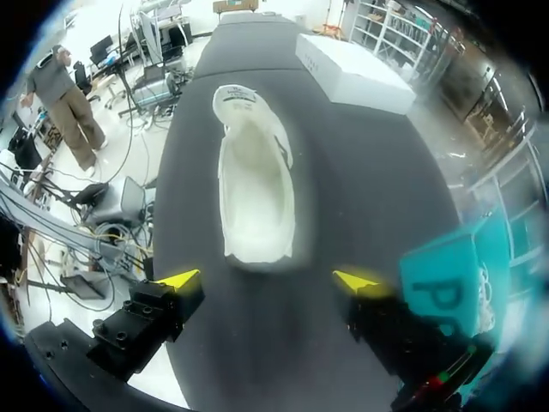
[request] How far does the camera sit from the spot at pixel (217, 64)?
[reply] 18.5in
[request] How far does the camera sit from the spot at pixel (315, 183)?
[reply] 11.5in
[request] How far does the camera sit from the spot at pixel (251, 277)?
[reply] 9.3in
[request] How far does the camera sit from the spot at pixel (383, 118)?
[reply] 15.1in
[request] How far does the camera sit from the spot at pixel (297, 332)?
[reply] 8.2in
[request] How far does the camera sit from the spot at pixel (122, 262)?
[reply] 29.5in
